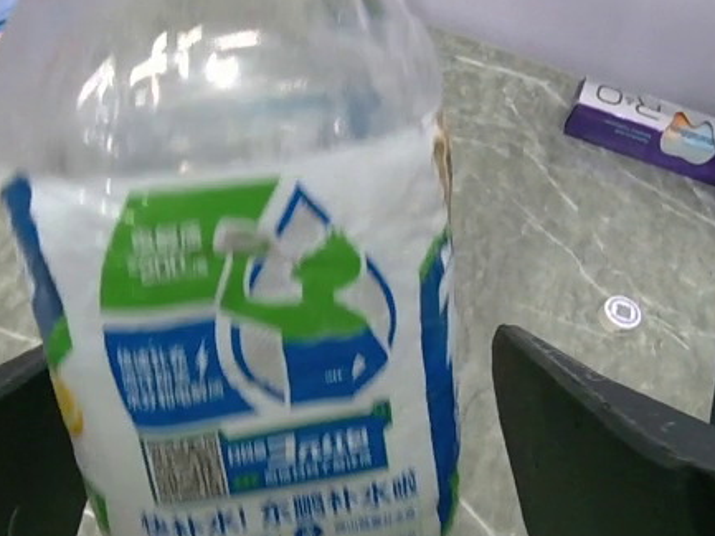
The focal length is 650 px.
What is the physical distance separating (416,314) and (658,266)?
0.531 m

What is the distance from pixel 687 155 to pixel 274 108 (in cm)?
62.4

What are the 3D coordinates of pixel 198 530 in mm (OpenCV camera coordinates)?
(-22, 37, 91)

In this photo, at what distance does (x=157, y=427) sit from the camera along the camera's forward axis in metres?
0.085

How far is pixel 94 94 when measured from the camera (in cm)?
7.8

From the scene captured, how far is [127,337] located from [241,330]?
1.4 cm

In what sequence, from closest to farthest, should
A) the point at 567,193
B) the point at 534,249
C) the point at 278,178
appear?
the point at 278,178
the point at 534,249
the point at 567,193

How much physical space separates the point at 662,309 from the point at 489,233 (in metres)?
0.151

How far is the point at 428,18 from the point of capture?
0.771 m

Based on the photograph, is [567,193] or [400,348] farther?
[567,193]

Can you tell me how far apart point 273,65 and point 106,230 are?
0.094 feet

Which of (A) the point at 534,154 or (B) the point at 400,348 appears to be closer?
(B) the point at 400,348

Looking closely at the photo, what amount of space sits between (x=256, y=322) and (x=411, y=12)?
76.4cm

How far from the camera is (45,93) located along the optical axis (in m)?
0.081

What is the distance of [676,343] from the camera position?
514 mm

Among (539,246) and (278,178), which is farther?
(539,246)

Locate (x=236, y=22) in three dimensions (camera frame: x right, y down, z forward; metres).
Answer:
(-0.015, -0.031, 0.080)

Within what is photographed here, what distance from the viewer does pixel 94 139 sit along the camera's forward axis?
0.078 meters

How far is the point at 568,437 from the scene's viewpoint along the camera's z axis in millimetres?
104

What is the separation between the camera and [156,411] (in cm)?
8.4

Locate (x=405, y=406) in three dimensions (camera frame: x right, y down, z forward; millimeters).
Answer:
(7, 19, 91)

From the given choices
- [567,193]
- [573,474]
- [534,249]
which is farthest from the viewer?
[567,193]

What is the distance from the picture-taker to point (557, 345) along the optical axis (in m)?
0.501
